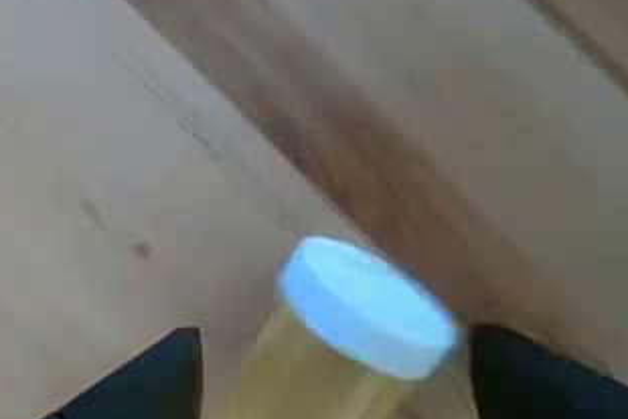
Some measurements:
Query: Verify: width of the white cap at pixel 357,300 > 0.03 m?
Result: No
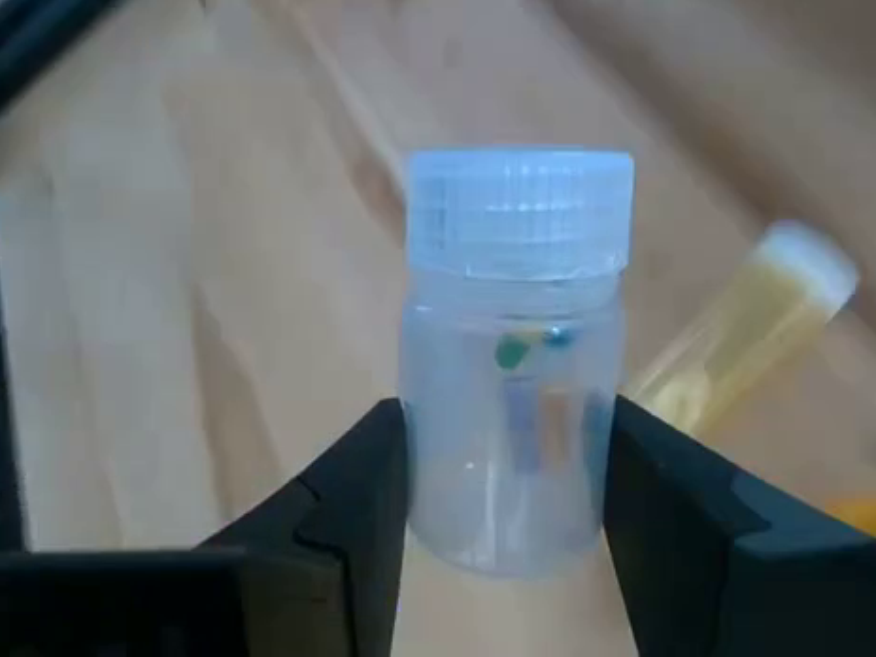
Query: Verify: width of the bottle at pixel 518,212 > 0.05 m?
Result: No
